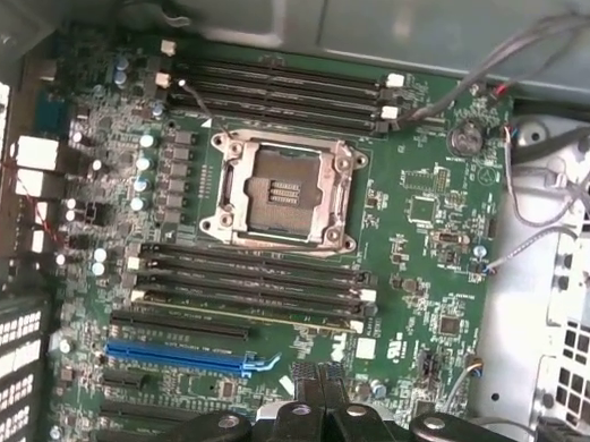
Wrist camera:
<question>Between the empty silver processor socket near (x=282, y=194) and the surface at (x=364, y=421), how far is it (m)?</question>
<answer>Roughly 0.204 m</answer>
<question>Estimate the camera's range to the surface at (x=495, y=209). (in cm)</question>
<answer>Roughly 30.0 cm</answer>
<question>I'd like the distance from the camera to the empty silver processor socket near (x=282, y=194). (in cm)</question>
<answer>Roughly 29.4 cm</answer>
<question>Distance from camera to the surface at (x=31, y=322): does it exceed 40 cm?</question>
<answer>No</answer>
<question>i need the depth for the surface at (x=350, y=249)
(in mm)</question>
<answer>Roughly 296 mm</answer>
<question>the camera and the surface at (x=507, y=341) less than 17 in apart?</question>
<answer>Yes</answer>
